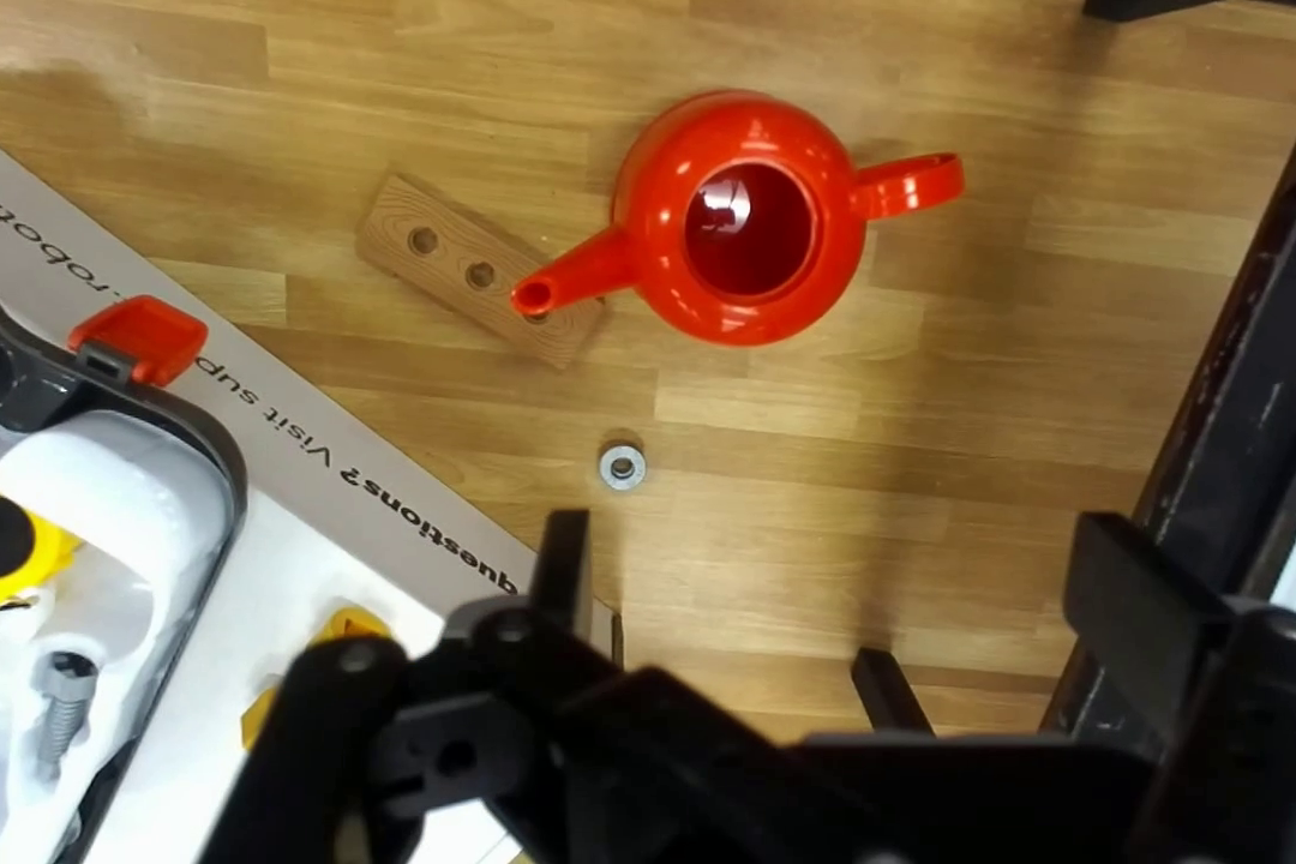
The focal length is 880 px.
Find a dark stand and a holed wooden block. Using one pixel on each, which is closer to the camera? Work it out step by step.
Dark stand: pixel (1246, 396), depth ≈ 23.8 cm
Holed wooden block: pixel (454, 257), depth ≈ 41.1 cm
Compare the depths: 23.8 < 41.1
Answer: dark stand
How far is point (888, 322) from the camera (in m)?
0.440
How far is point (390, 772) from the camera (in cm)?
10.4
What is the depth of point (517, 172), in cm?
40.9
